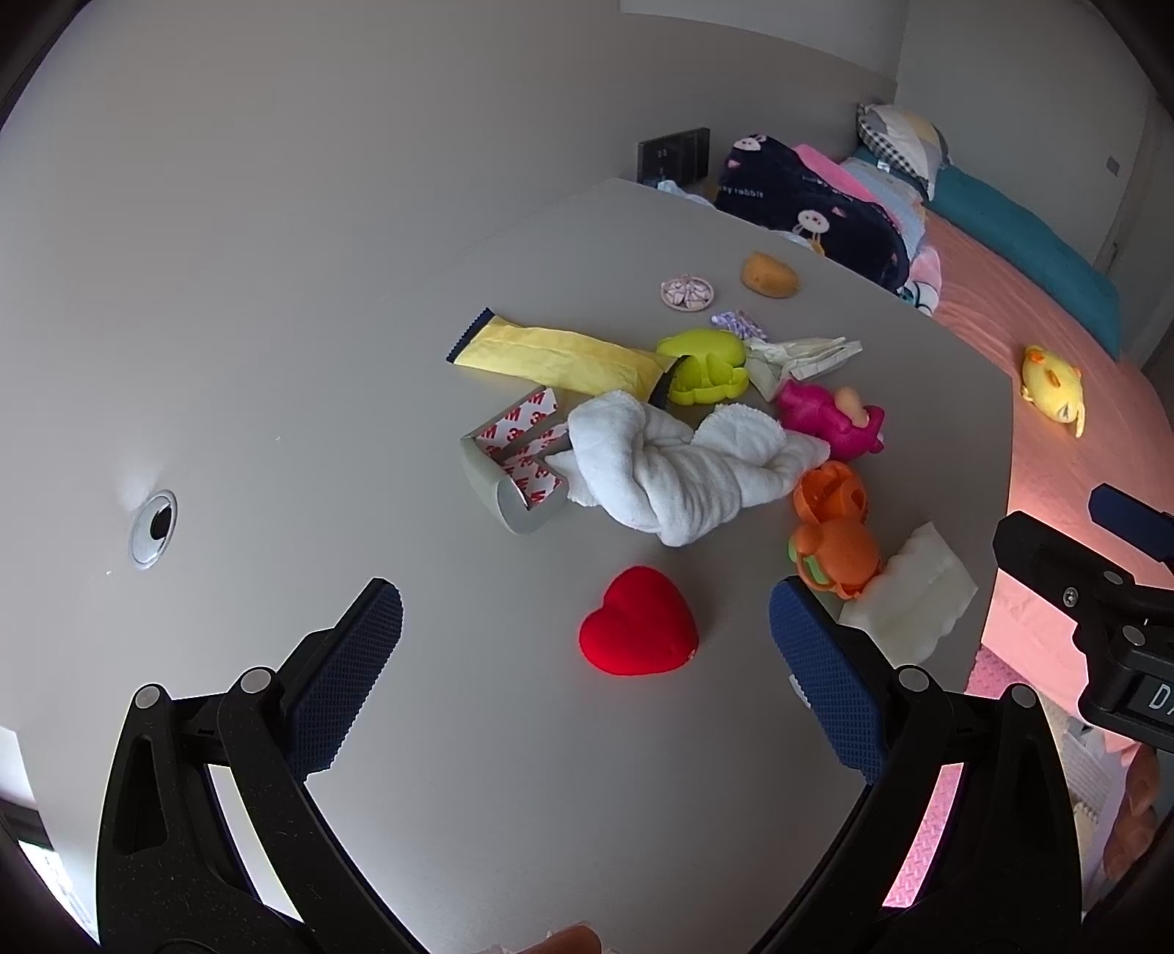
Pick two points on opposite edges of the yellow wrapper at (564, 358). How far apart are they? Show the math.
Real span ≈ 3.4 cm
Edges: (557, 388), (571, 331)
Span in the image = √((571 - 557)² + (388 - 331)²) = 59 px
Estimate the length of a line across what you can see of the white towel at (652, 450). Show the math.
Real span ≈ 9.8 cm
Edges: (571, 412), (766, 503)
Span in the image = √((766 - 571)² + (503 - 412)²) = 215 px
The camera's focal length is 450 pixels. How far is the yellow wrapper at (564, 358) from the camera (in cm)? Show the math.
Distance = focal length · real span / span in the image = 450 · 3.4 / 59 = 25.9 cm
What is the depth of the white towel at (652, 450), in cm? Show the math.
Distance = focal length · real span / span in the image = 450 · 9.8 / 215 = 20.5 cm
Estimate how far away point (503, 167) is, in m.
0.351
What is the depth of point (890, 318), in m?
0.316
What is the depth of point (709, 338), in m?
0.250
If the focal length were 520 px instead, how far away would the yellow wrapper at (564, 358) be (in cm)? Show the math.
Distance = focal length · real span / span in the image = 520 · 3.4 / 59 = 30.0 cm
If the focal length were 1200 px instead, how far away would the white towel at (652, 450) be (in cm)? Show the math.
Distance = focal length · real span / span in the image = 1200 · 9.8 / 215 = 54.7 cm
